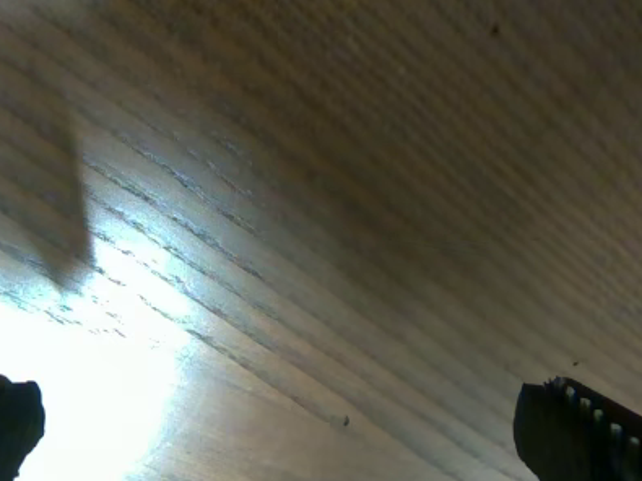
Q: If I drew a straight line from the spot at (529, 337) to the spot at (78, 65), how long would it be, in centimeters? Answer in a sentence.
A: The spot at (529, 337) and the spot at (78, 65) are 13.0cm apart.
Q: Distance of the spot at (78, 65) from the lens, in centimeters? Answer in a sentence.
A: The z-distance from the camera to the spot at (78, 65) is 9.5cm.
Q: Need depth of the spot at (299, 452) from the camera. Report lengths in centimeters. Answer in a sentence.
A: From the lens, the spot at (299, 452) is about 14.9cm away.
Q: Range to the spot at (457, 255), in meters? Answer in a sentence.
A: From the viewpoint of this photo, the spot at (457, 255) is 0.132m away.
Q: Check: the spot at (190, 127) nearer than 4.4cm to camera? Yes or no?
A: no
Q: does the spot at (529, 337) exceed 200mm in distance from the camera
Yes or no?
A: no
